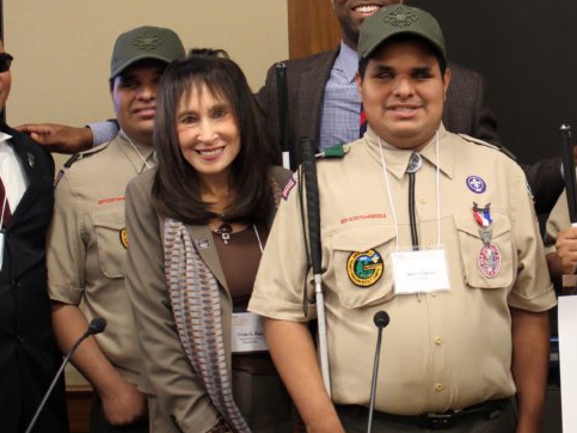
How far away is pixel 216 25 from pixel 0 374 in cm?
160

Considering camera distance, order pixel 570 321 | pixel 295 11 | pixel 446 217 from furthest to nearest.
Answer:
1. pixel 295 11
2. pixel 446 217
3. pixel 570 321

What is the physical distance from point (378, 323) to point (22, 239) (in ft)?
3.87

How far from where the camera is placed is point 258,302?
8.24ft

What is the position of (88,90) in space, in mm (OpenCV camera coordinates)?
(-726, -461, 4153)

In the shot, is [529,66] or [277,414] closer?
[277,414]

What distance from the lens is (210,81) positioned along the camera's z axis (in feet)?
8.97

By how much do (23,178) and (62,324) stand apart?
16.5 inches

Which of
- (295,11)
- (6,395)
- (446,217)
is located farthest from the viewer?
(295,11)

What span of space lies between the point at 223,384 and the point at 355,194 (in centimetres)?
53

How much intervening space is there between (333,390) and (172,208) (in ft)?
1.91

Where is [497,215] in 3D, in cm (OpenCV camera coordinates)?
(48, 0, 252)

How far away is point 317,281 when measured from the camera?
8.02ft

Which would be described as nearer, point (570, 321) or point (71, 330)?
point (570, 321)

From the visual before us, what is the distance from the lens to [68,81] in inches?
164

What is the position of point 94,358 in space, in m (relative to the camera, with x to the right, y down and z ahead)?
(-0.51, 0.37, 3.00)

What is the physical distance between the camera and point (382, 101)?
8.39 feet

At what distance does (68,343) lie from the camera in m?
3.08

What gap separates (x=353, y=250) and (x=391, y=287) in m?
0.12

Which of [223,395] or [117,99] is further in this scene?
[117,99]

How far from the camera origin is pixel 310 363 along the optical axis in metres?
2.45

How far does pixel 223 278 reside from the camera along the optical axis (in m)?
2.63

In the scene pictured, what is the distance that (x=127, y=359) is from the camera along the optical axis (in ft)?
9.92
